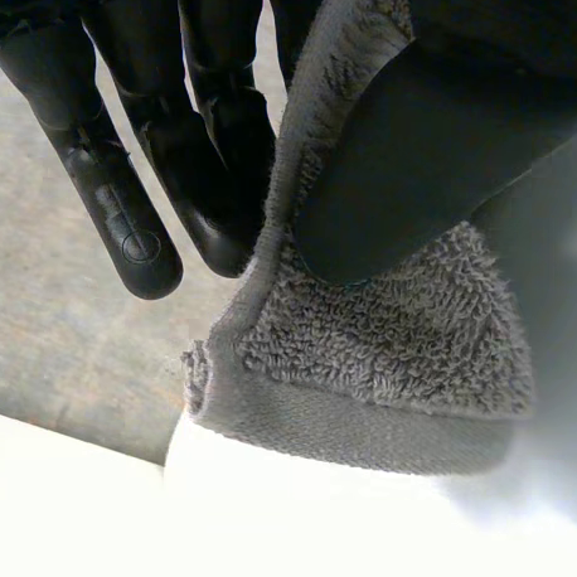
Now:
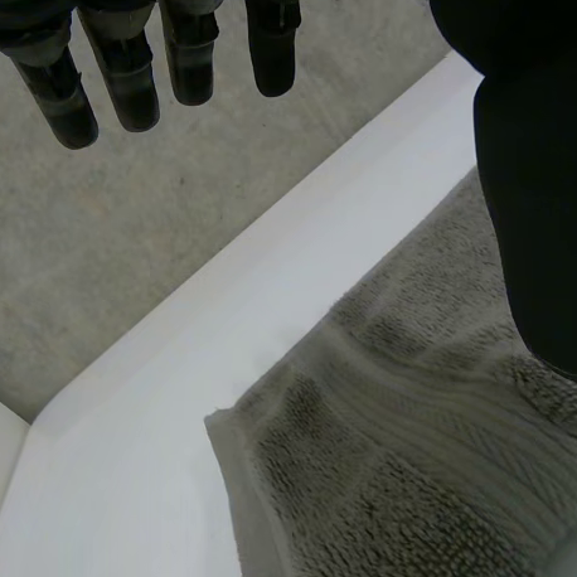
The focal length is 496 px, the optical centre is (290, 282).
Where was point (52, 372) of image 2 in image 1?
[161, 410]
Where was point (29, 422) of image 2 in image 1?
[161, 464]
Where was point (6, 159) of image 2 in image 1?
[39, 228]
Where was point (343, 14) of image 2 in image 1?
out of view
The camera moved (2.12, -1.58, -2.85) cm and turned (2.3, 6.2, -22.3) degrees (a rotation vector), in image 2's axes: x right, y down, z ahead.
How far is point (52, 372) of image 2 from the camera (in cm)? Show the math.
Same point in image 1: (161, 410)
Lens distortion: small
Corrected for the turn = (161, 410) rotated by (-2.3, -6.2, 22.3) degrees = (56, 364)
Disparity in y = 364 − 372 = -8 px, too small to triangulate
Depth by eye ≈ 64.4 cm
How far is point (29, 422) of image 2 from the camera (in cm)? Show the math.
Same point in image 1: (161, 464)
Lens distortion: small
Corrected for the turn = (161, 464) rotated by (-2.3, -6.2, 22.3) degrees = (33, 418)
Disparity in x = 33 − 29 = 4 px, too small to triangulate
Depth by eye ≈ 64.8 cm
